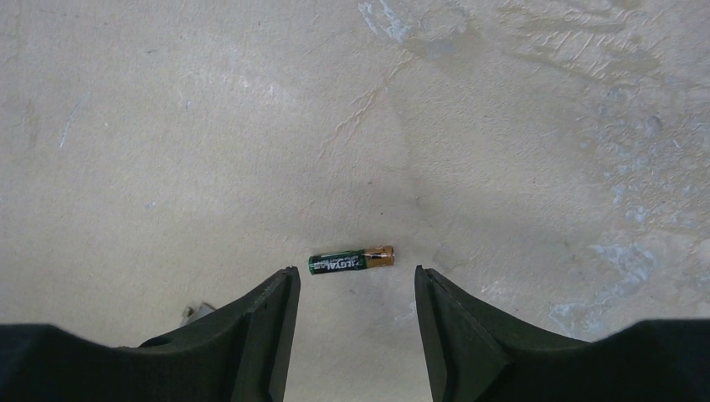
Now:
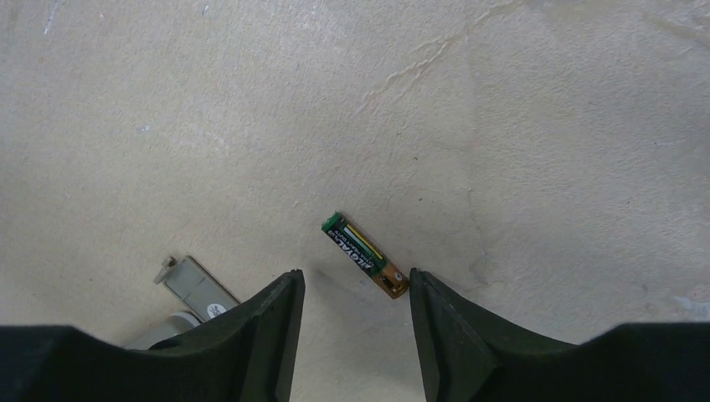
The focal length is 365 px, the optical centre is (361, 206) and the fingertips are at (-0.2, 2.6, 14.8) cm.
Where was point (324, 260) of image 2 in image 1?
[317, 280]
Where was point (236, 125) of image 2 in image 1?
[226, 186]
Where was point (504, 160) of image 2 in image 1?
[436, 170]
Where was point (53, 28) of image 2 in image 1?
[67, 141]
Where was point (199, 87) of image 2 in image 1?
[192, 163]
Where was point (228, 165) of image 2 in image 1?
[225, 219]
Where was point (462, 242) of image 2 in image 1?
[422, 240]
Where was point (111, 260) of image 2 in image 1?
[136, 322]
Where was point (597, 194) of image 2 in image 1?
[510, 181]
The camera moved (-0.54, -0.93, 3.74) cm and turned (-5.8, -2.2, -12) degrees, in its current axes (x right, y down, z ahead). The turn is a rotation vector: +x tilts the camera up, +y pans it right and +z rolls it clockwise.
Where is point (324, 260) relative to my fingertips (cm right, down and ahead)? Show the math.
Match in image 1: (317, 280)
Lens distortion: small
Without the rotation = (317, 280) rotated by (5.8, 2.2, 12) degrees = (321, 233)
Disparity in y = 233 - 260 = -27 px
Pixels from centre = 233 - 206 = 27 px
Depth = (focal length * move down - pixels from centre * move ahead) / disparity = (365 * (-0.93) - 27 * 3.74) / (-27) = (-339.45 - 100.98) / (-27) = -440.43 / (-27) = 16.3 cm
Right of the camera = (x - centre x) * depth / focal length = (324 - 361) * 16.3 / 365 = -1.7 cm
Down from the camera = (y - centre y) * depth / focal length = (260 - 206) * 16.3 / 365 = 2.4 cm
From the fingertips = (right, down, depth) - fingertips = (-1.7, 2.4, 16.3) - (-0.2, 2.6, 14.8) = (-1.5, -0.2, 1.5) cm
Would closing now pinch that exact spot? maybe
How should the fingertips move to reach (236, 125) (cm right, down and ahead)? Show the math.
Match in image 1: (226, 186)
Lens distortion: small
Without the rotation = (226, 186) rotated by (5.8, 2.2, 12) degrees = (251, 123)
Disparity in x = 251 - 236 = 15 px
Pixels from centre = 251 - 361 = -110 px
Depth = (focal length * move right - pixels from centre * move ahead) / disparity = (365 * (-0.54) - (-110) * 3.74) / 15 = (-197.1 - (-411.4)) / 15 = 214.3 / 15 = 14.3 cm
Right of the camera = (x - centre x) * depth / focal length = (236 - 361) * 14.3 / 365 = -4.9 cm
Down from the camera = (y - centre y) * depth / focal length = (125 - 206) * 14.3 / 365 = -3.2 cm
From the fingertips = (right, down, depth) - fingertips = (-4.9, -3.2, 14.3) - (-0.2, 2.6, 14.8) = (-4.7, -5.8, -0.5) cm
Would closing now pinch that exact spot? no
